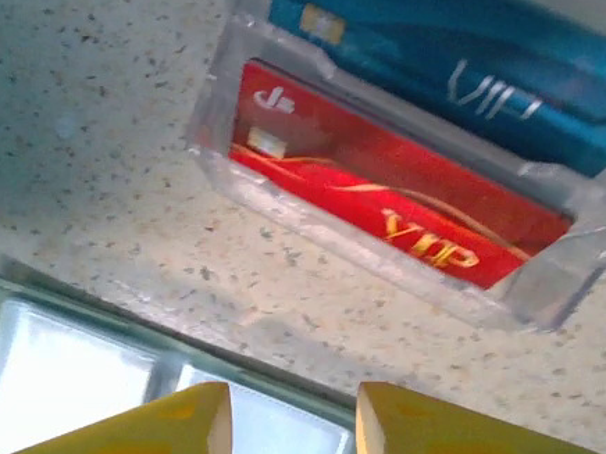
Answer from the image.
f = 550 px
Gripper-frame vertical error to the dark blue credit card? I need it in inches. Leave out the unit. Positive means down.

-2.0

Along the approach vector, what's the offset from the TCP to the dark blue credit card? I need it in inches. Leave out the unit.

2.2

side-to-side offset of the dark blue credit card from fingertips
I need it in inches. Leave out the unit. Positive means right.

+1.4

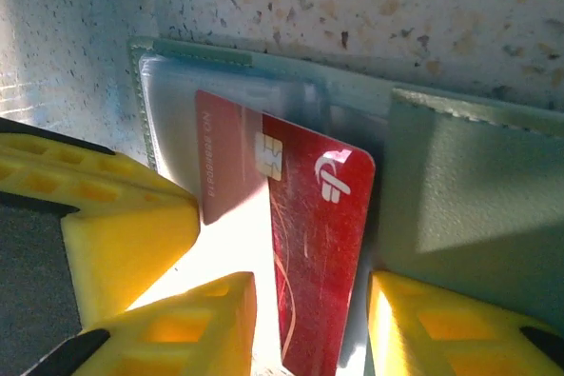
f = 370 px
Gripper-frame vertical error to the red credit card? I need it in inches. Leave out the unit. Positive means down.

-1.2

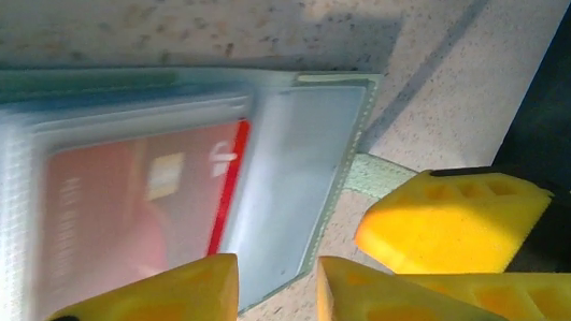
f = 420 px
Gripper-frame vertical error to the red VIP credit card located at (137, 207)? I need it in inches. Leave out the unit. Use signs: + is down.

-0.5

